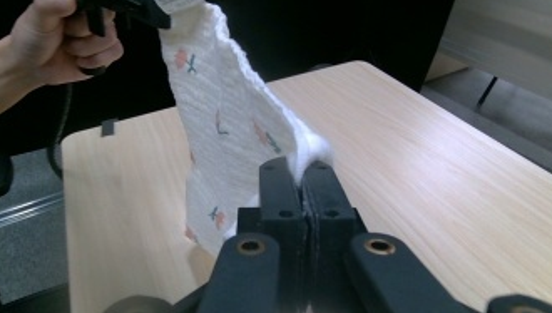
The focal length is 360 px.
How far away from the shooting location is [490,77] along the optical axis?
2093 mm

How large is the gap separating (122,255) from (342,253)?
381 mm

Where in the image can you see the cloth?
(230, 124)

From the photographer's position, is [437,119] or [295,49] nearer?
[437,119]

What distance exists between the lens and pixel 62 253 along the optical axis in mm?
1200

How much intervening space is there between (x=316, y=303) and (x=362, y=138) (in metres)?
0.505

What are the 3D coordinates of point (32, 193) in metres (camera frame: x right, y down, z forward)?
(-0.988, 0.149, 1.424)

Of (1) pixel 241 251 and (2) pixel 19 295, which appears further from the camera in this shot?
(2) pixel 19 295

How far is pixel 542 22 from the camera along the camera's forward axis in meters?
1.355

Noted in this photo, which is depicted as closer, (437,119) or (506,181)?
(506,181)

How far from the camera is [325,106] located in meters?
0.640

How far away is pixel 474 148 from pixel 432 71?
166.3 centimetres

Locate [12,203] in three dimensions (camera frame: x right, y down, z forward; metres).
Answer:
(-1.042, 0.185, 1.381)

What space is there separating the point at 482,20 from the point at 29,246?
6.336ft

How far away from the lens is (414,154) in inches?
20.94

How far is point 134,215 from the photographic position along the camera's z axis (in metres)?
0.445

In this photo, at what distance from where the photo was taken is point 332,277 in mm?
78

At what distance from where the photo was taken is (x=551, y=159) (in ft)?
5.092
